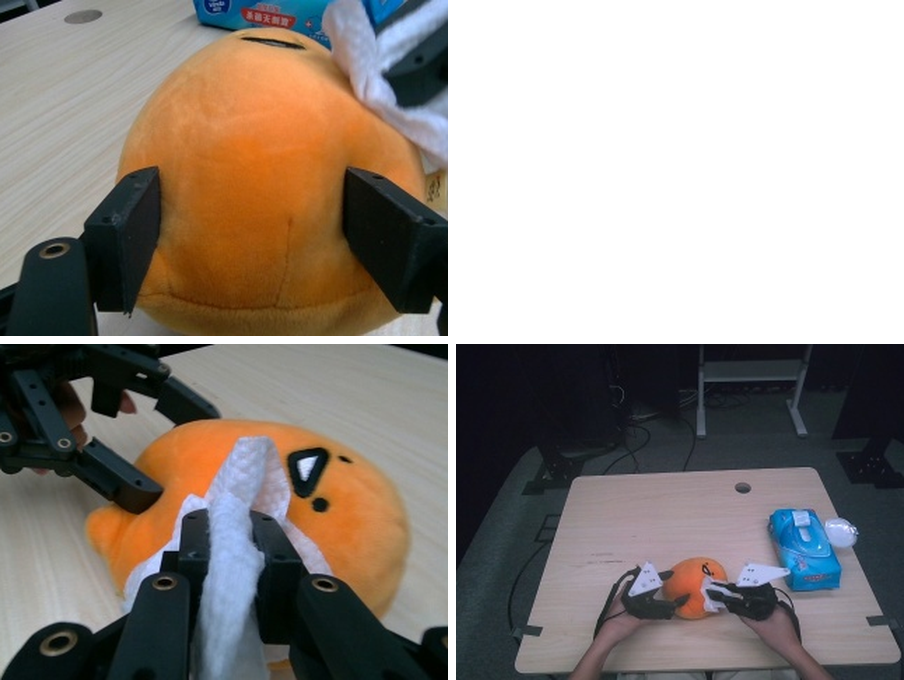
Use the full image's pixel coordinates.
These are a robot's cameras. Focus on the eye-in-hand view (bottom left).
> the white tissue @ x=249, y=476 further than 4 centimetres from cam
yes
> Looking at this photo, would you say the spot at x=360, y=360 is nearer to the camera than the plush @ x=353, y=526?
no
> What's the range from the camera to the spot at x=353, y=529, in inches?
4.4 inches
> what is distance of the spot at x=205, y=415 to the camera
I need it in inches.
6.9 inches
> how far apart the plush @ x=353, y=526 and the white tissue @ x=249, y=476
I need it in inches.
1.8 inches
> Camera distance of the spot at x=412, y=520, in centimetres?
22.9 centimetres
